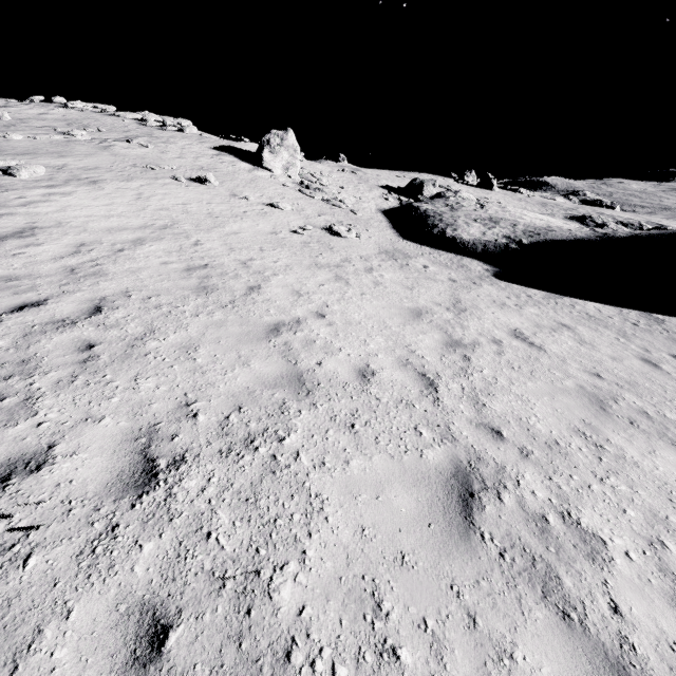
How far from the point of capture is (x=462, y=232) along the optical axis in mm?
19219

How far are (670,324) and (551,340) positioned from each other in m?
8.56

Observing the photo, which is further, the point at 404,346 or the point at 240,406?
the point at 404,346

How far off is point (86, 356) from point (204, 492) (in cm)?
304

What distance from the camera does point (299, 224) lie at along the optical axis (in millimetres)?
16625

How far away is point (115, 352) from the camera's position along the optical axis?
4891 millimetres

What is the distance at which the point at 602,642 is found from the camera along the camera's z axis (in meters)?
2.43

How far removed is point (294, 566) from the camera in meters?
2.59

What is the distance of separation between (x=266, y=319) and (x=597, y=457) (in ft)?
18.6

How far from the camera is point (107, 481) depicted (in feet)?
9.93

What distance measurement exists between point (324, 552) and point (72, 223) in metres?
12.6

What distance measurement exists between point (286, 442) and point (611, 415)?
5.36 meters

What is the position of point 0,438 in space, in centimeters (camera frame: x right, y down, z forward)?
(-327, 98, 328)

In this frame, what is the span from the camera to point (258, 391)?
14.9ft

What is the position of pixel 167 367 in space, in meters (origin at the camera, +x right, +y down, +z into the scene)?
(-2.39, 0.41, 4.74)

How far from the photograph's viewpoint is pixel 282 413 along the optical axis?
4188mm

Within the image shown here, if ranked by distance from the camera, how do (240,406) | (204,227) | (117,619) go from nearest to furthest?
(117,619) < (240,406) < (204,227)

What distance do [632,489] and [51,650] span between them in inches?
217

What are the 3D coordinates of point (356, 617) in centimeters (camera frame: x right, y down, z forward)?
(13, 194, 234)

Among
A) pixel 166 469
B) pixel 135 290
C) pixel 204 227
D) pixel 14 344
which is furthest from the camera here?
pixel 204 227

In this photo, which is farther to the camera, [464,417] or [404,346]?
[404,346]

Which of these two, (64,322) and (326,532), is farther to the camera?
(64,322)

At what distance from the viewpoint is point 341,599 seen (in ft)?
7.97
